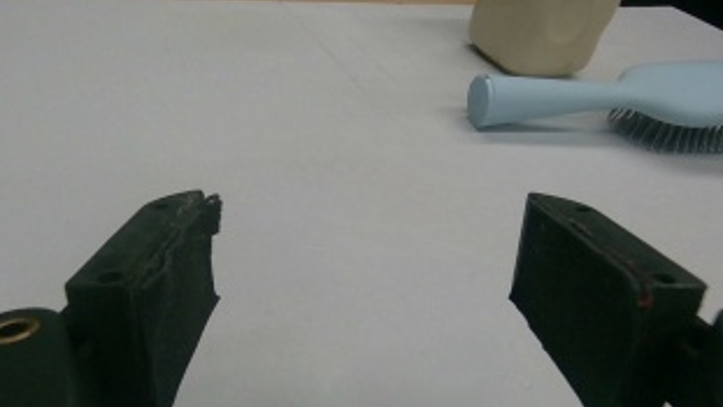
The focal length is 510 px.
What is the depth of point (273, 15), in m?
0.40
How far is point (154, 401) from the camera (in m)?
0.08
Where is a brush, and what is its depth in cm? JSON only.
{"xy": [689, 105], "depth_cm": 30.8}
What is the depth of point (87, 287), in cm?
7.2
